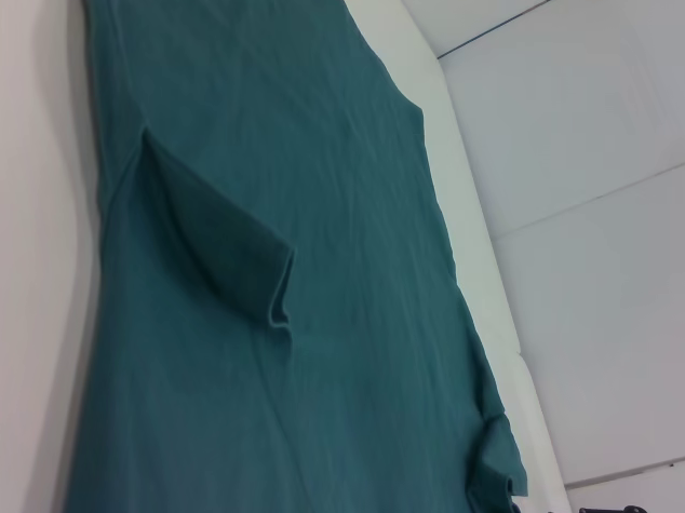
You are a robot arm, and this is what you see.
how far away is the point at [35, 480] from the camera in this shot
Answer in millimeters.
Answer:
~203 millimeters
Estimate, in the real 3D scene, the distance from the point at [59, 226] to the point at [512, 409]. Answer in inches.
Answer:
~24.3 inches
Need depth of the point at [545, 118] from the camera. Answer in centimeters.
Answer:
~106.0 centimeters
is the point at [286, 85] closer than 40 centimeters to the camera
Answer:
No
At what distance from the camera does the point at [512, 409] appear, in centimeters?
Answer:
~75.6 centimeters
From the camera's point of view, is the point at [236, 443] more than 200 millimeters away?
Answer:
Yes
